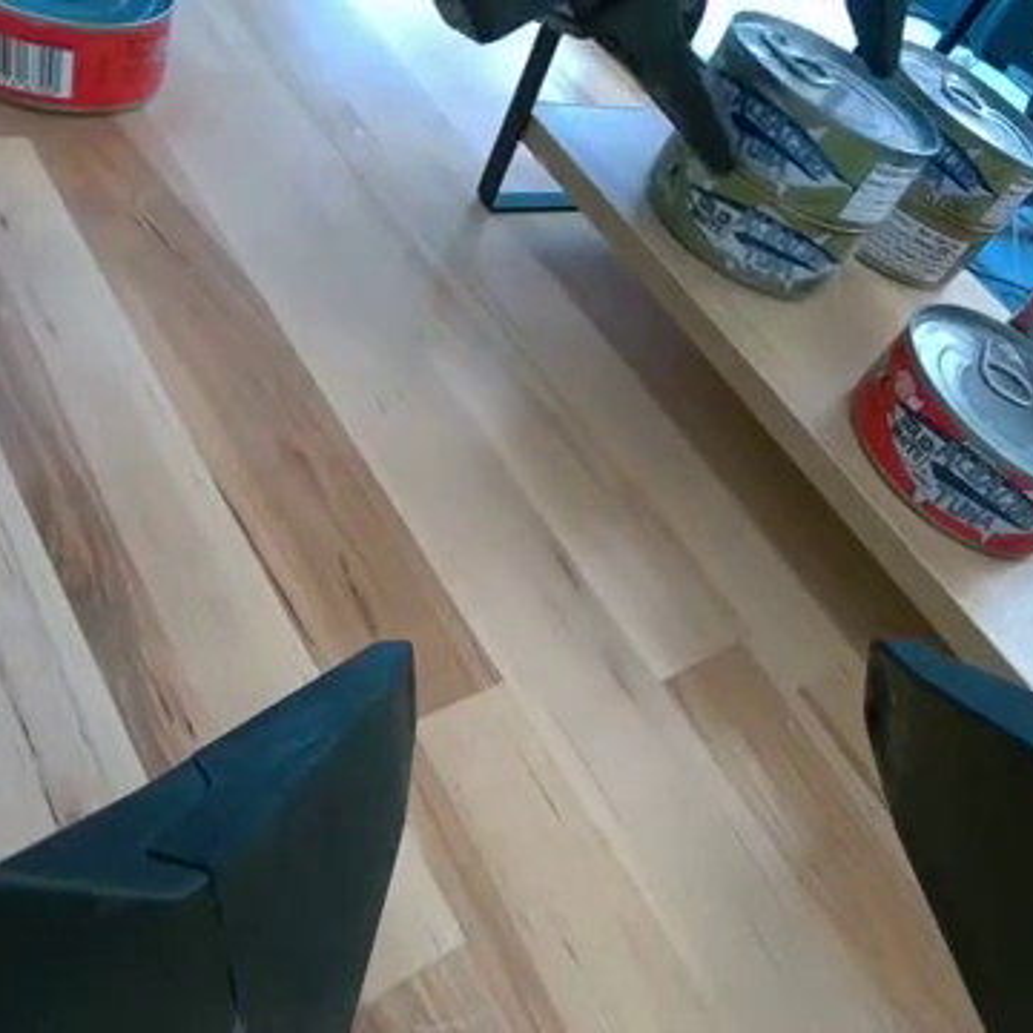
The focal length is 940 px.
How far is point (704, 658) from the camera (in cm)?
27.8
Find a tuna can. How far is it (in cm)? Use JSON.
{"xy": [830, 133], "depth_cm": 29.5}
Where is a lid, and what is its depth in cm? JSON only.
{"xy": [1011, 388], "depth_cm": 30.7}
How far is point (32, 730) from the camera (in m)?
0.188
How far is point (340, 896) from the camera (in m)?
0.081
